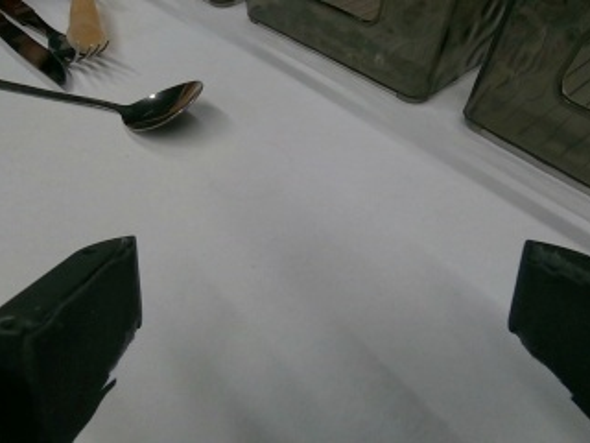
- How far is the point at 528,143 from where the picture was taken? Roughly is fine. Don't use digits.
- Nineteen centimetres
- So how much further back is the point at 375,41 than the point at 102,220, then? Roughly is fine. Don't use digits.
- Five centimetres
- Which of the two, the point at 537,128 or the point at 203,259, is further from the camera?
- The point at 537,128
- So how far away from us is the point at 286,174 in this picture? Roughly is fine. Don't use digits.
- Eighteen centimetres
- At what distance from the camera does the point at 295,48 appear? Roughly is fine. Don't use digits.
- Twenty-six centimetres
